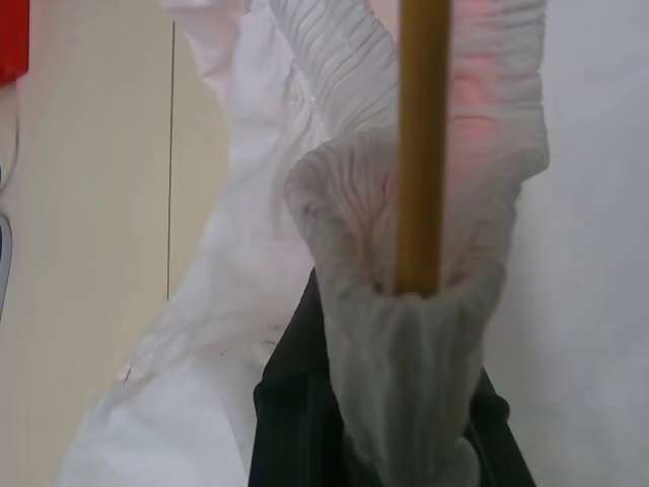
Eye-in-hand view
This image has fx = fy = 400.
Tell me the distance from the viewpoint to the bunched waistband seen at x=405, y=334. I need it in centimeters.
The depth is 6.5 centimeters.

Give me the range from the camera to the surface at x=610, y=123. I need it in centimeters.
Its depth is about 12.2 centimeters.

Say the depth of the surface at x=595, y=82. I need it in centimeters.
12.4 centimeters or so.

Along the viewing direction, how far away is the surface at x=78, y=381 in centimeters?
It's roughly 29.2 centimeters from the lens.

